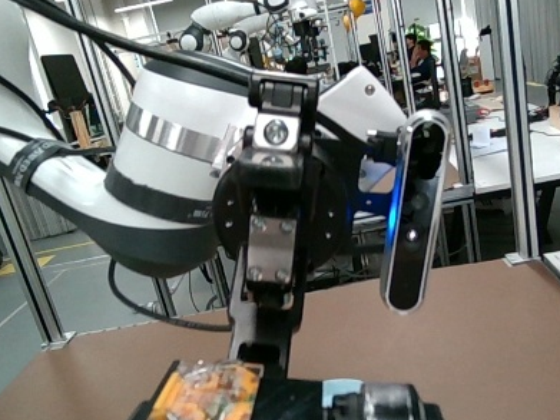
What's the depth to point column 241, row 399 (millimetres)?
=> 137 millimetres
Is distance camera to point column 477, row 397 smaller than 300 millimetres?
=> nope
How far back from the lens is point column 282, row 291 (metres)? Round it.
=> 0.29 metres
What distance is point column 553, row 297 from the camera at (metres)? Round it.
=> 1.05 metres
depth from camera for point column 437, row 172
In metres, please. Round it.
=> 0.27 metres
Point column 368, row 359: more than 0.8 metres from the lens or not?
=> yep
